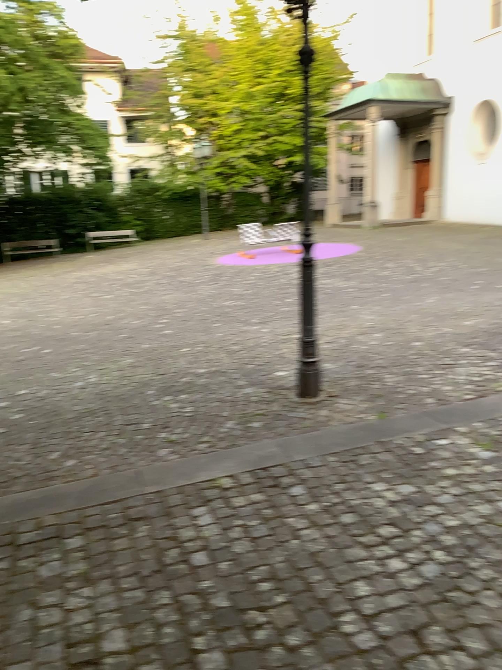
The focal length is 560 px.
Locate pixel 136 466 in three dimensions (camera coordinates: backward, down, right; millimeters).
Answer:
(-3604, 858, -751)

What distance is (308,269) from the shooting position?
437cm

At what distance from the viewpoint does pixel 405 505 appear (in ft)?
8.86

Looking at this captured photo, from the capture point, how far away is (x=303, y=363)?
4527 mm

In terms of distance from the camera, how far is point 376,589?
2.14 metres

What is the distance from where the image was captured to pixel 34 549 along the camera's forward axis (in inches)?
101

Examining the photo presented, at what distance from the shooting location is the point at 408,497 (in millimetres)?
2768

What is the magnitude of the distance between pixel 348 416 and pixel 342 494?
1215mm

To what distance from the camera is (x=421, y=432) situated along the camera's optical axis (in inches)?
139

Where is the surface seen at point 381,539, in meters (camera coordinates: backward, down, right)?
(-2.45, 0.91, 0.57)

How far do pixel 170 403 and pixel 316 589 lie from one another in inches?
108

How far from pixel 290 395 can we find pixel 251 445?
1052 mm

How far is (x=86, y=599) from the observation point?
221 cm

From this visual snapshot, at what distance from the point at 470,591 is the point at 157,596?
1204mm

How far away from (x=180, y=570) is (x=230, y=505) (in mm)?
527

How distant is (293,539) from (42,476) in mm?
1910

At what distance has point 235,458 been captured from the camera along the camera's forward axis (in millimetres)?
3426

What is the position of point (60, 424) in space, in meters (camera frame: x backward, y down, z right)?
(-4.43, 0.72, -1.53)
